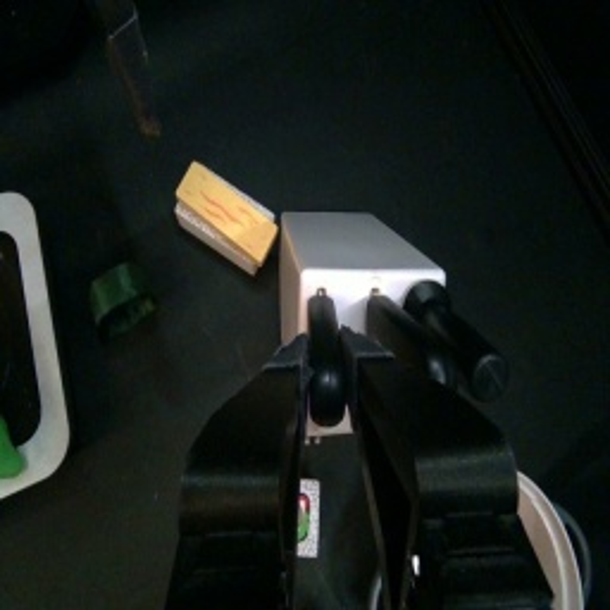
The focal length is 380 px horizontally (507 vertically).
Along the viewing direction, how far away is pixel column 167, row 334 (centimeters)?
Maybe 28.6 centimeters.
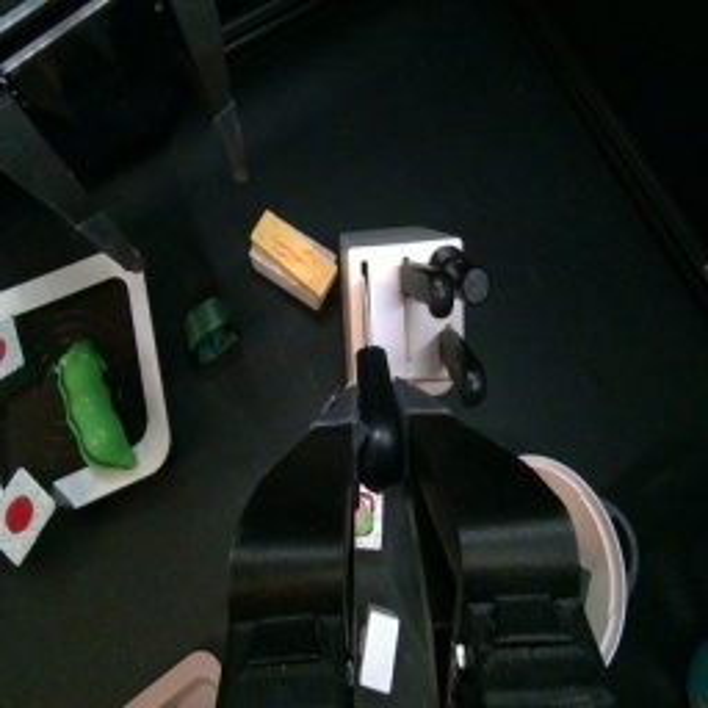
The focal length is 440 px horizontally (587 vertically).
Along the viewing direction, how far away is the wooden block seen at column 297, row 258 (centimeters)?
Maybe 36.9 centimeters.
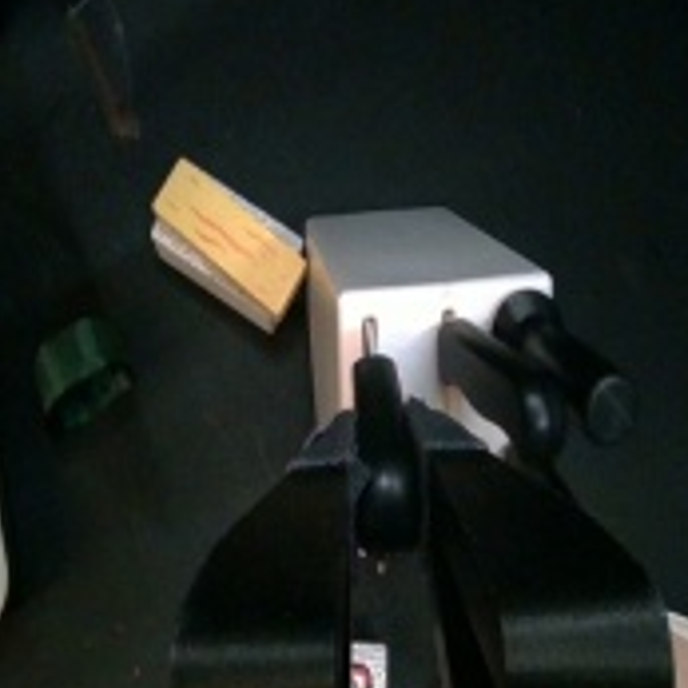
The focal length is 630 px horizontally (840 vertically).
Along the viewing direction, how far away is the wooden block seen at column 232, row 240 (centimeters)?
Maybe 30.4 centimeters.
